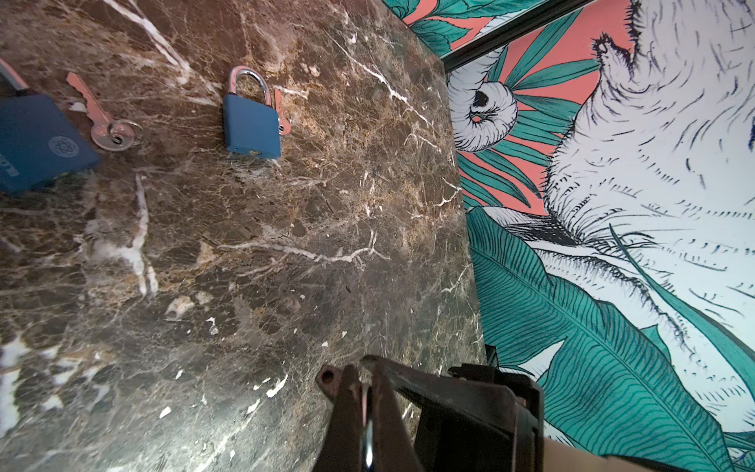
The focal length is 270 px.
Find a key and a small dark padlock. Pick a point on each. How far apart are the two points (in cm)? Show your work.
Key: pixel (114, 135), depth: about 15.9 cm
Small dark padlock: pixel (250, 118), depth: about 21.7 cm
Difference in the image plane: about 6.4 cm
Depth difference = 21.7 - 15.9 = 5.8 cm
Total distance = sqrt(difference in the image plane^2 + depth difference^2) = sqrt(6.4^2 + 5.8^2) = 8.6 cm
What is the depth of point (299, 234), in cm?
26.0
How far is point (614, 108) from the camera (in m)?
0.54
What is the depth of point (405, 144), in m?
0.45
